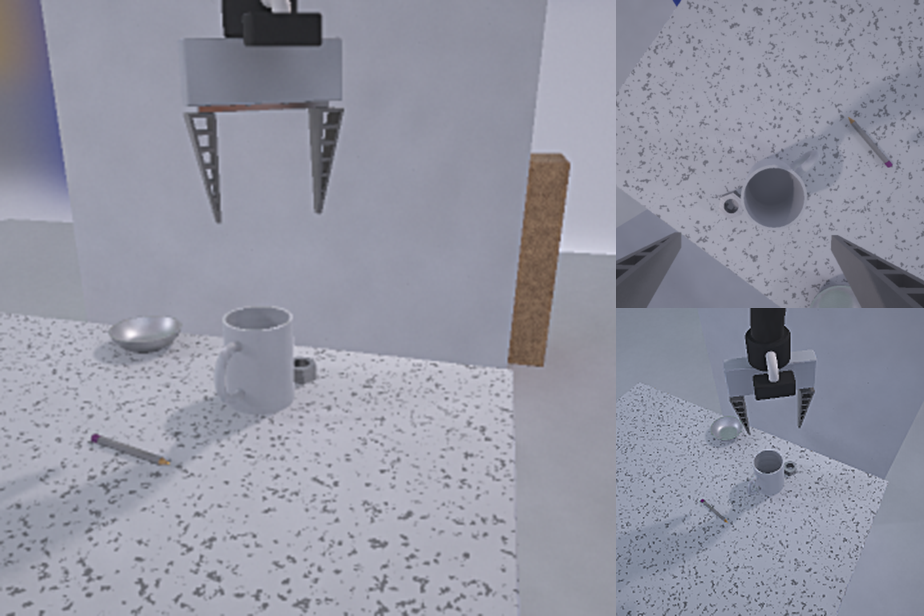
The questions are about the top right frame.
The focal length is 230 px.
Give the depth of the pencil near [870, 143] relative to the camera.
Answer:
32.5 cm
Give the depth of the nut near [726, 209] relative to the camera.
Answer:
32.0 cm
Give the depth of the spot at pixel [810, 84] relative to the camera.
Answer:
32.5 cm
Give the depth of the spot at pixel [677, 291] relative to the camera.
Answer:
70.8 cm
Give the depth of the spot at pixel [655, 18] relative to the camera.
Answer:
120.6 cm
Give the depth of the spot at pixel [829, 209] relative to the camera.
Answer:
33.6 cm
